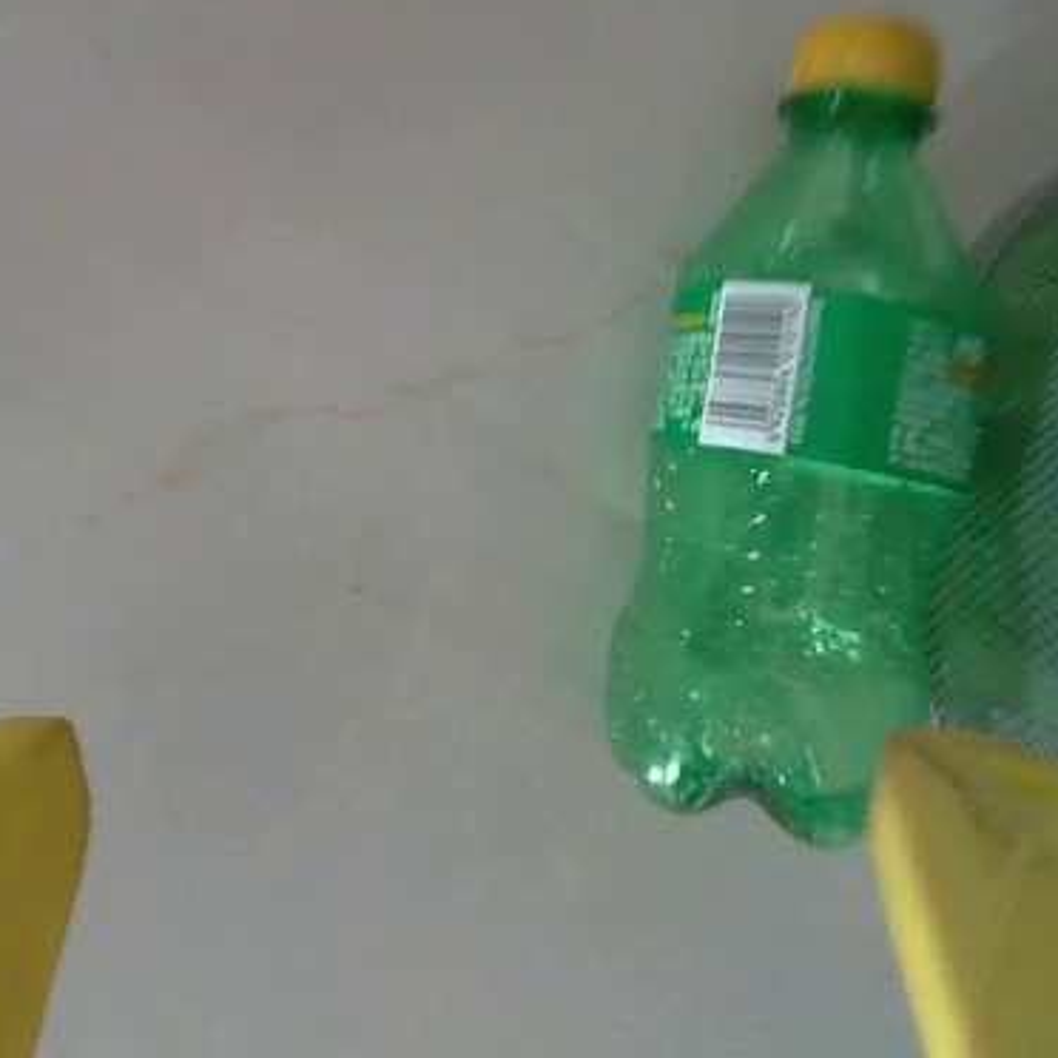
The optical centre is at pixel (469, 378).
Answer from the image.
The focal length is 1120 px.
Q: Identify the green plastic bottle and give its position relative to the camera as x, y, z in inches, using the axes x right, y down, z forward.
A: (2.4, 0.4, 7.9)
